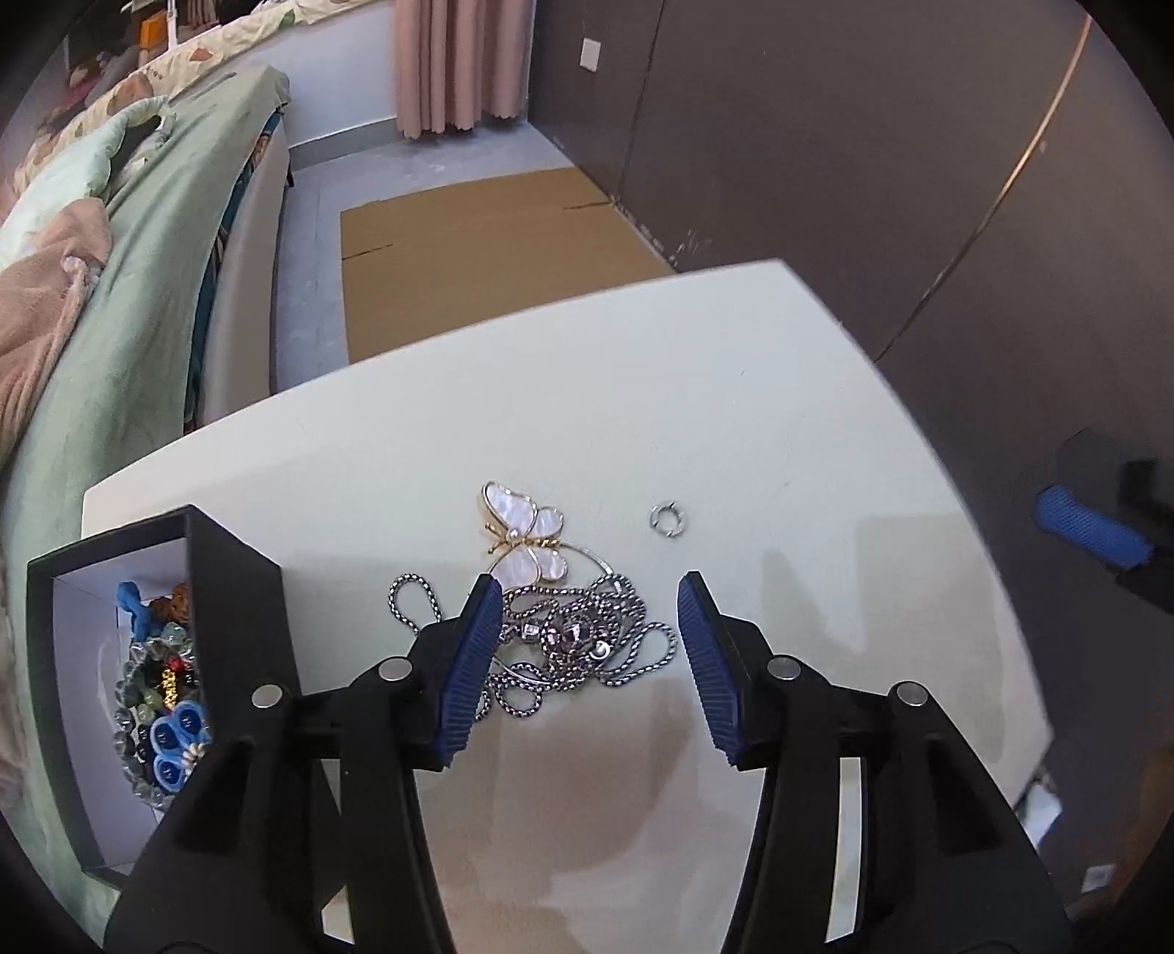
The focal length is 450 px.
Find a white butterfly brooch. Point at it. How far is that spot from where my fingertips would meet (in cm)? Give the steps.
Where the fingertips would meet: pixel (585, 588), depth ~ 13.1 cm
White butterfly brooch: pixel (527, 528), depth ~ 16.0 cm
Ahead = object depth - fingertip depth = 16.0 - 13.1 = 2.9 cm
Right of the fingertips ~ -2.1 cm
Down from the fingertips ~ -1.4 cm
Straight-line distance = sqrt(ahead**2 + right**2 + down**2) = sqrt(2.9**2 + (-2.1)**2 + (-1.4)**2) = 3.8 cm
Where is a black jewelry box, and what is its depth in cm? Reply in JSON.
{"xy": [238, 627], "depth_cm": 9.6}
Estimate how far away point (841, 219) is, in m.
0.503
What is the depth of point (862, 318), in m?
0.546
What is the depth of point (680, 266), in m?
0.902
